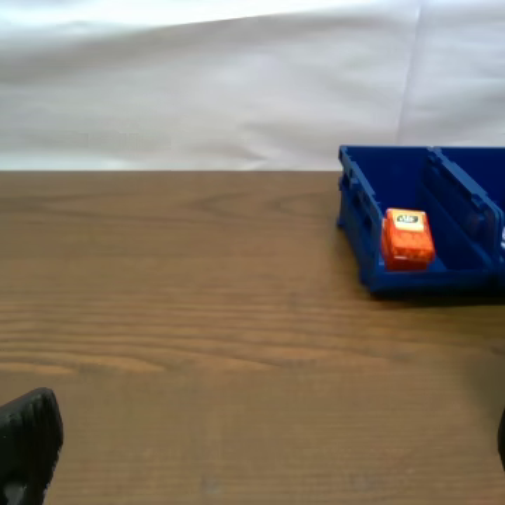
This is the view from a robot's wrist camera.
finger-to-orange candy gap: 12.3 inches
